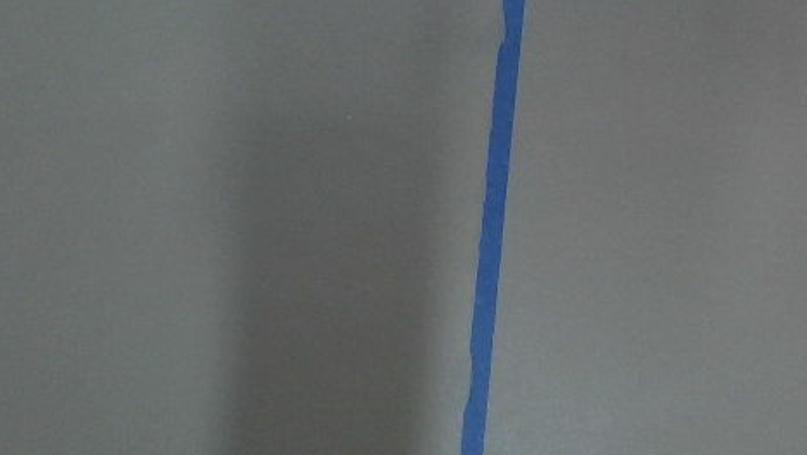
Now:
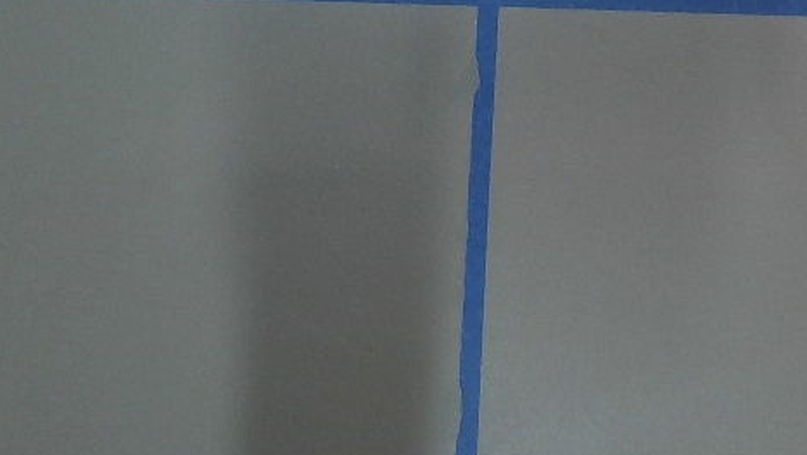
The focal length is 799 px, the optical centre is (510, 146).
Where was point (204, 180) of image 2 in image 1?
[207, 127]
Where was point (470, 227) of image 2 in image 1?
[488, 189]
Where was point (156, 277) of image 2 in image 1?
[153, 227]
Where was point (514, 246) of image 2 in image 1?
[533, 211]
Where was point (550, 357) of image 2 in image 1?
[566, 328]
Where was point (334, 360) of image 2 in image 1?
[339, 322]
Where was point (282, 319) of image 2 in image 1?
[286, 276]
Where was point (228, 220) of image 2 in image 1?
[232, 170]
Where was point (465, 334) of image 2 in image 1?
[478, 301]
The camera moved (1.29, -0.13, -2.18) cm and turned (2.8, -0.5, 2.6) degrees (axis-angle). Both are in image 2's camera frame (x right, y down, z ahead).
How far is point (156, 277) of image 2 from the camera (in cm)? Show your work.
In image 1: (153, 227)
Lens distortion: small
With the camera's turn undone = (153, 227) rotated by (-2.8, 0.5, -2.6) degrees = (164, 282)
Disparity in x = 164 − 156 = 8 px, too small to triangulate
Depth by eye ≈ 37.6 cm
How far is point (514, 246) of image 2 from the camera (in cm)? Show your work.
In image 1: (533, 211)
Lens distortion: small
With the camera's turn undone = (533, 211) rotated by (-2.8, 0.5, -2.6) degrees = (544, 249)
Disparity in x = 544 − 514 = 30 px
Pixels from centre = 544 − 510 = 34 px
Depth = (focal length × move right − pixels from centre × move ahead) ÷ disparity = (799 × 1.29 − 34 × (-2.18)) ÷ 30 = (1030.71 − (-74.12)) ÷ 30 = 1104.83 ÷ 30 = 36.8 cm
